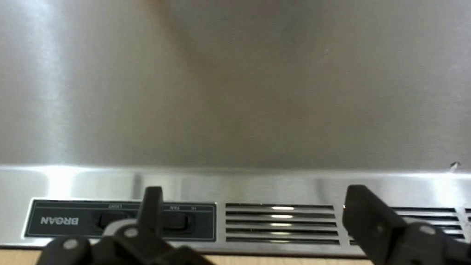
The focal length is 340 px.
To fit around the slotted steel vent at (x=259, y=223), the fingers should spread 2.9 cm.
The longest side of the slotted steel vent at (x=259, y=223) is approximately 8.2 cm.
